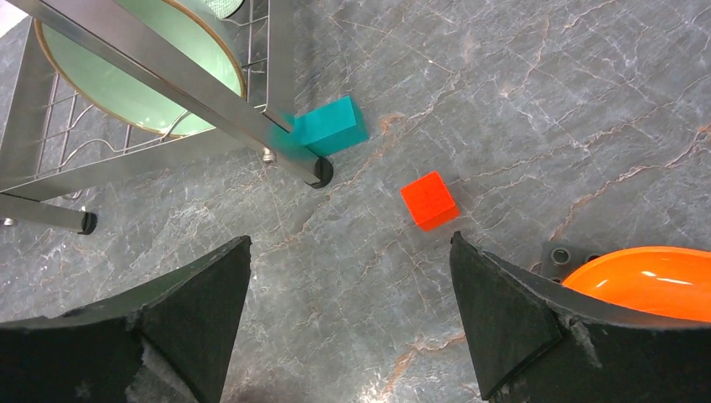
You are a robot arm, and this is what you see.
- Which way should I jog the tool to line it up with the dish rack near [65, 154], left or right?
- left
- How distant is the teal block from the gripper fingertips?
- 123 millimetres
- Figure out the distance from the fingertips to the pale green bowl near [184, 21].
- 164 millimetres
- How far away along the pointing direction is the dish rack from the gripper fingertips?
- 220 millimetres
